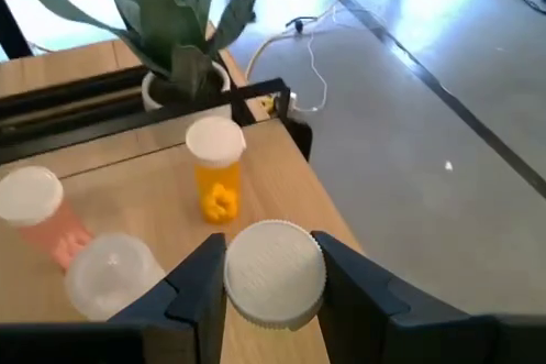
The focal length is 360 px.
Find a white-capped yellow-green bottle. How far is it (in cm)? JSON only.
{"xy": [274, 273], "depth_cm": 8.8}
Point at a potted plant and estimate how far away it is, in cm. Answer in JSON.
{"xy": [176, 45], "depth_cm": 29.2}
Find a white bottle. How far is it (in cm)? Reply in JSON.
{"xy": [111, 273], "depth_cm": 12.5}
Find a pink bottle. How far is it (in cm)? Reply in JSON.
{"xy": [44, 212], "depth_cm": 14.3}
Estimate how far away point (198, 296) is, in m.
0.067
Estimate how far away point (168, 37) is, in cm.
28.4
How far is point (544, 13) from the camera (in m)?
2.156
